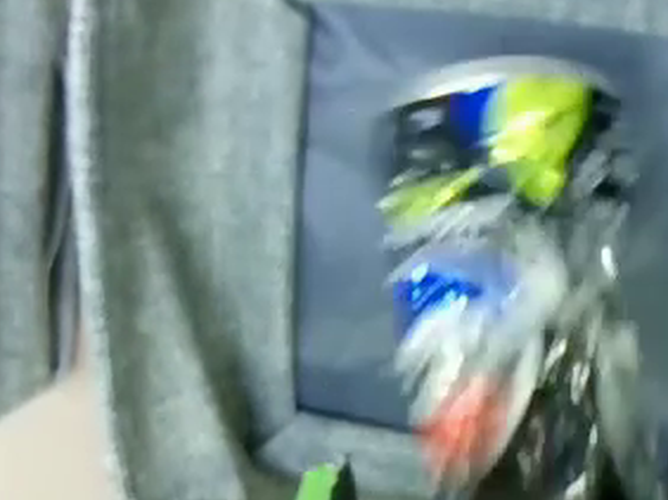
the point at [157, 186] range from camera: 28.8 cm
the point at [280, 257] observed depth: 31.5 cm
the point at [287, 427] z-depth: 33.3 cm
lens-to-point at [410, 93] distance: 28.8 cm
